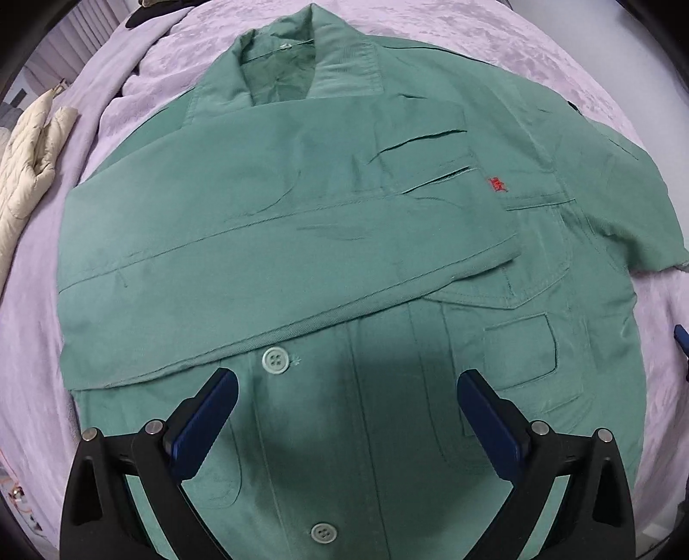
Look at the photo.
Operator: Which sits further from the lens, the surface at 403,437 or the surface at 485,297?
Options: the surface at 403,437 | the surface at 485,297
Robot: the surface at 485,297
Operator: How do the surface at 498,253 and the surface at 280,467 compare, which is closer to the camera?
Options: the surface at 498,253 | the surface at 280,467
Robot: the surface at 280,467
Operator: Estimate the real-world distance between the surface at 342,290 and the surface at 541,368.
Options: 29 centimetres | 13 centimetres
Robot: 13 centimetres
